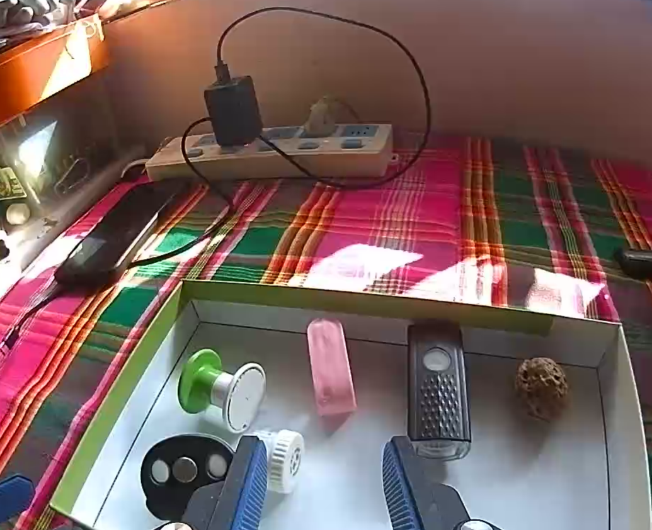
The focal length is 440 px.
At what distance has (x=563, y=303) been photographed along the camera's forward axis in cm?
24.3

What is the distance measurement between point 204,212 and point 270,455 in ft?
0.890

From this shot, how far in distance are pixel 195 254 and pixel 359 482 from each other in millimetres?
221

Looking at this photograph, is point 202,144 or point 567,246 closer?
point 567,246

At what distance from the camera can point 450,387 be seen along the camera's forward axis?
180 millimetres

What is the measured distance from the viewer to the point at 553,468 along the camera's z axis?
0.534 ft

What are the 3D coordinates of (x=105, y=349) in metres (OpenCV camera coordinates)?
(-0.147, 0.052, 0.260)

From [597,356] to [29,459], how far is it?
0.329 meters

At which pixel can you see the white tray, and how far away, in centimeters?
(501, 502), 15.6 centimeters

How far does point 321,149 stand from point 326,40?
6.02 inches

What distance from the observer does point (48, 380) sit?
0.808 ft

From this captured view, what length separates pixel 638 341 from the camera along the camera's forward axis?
0.213 meters

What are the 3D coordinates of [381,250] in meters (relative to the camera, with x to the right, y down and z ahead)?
(0.038, -0.010, 0.299)

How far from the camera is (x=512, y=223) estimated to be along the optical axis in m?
0.318

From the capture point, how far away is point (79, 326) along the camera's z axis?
11.07 inches

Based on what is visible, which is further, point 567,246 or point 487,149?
point 487,149

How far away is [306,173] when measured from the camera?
15.35 inches

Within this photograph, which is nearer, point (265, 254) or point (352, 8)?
point (265, 254)
